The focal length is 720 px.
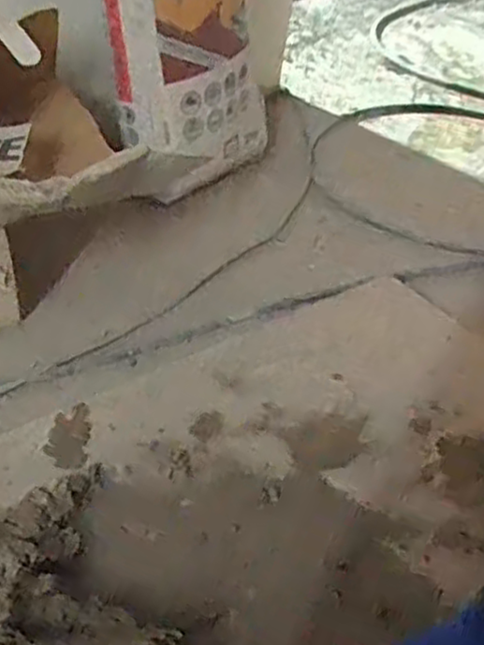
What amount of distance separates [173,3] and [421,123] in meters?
0.658

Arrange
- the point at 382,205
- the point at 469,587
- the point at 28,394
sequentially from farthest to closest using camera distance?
1. the point at 382,205
2. the point at 28,394
3. the point at 469,587

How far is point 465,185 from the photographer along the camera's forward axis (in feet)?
4.494

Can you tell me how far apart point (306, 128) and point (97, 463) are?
0.908 metres

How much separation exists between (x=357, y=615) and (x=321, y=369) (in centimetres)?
32.0

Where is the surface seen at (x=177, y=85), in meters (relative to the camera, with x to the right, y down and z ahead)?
(-0.102, -0.356, 1.119)

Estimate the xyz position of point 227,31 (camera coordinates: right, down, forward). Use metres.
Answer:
(-0.028, -0.436, 1.131)

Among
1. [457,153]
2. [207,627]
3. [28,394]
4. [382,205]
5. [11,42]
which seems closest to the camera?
[207,627]

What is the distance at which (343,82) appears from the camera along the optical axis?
167.2 cm

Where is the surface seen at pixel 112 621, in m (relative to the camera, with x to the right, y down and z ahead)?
(-0.104, 0.240, 0.557)

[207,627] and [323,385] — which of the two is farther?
[323,385]

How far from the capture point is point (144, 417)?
0.801m

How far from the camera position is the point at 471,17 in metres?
2.040

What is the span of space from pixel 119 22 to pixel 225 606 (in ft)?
2.688

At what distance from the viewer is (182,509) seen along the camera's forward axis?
2.331 feet

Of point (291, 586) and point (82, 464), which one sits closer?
point (291, 586)

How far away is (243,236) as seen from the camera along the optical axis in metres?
1.170

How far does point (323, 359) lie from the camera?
91.0cm

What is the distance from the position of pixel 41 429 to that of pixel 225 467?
0.207m

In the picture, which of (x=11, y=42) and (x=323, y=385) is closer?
(x=323, y=385)

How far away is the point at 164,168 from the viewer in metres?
0.898

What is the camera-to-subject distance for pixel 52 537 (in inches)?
25.59

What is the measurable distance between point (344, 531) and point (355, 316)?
13.49 inches
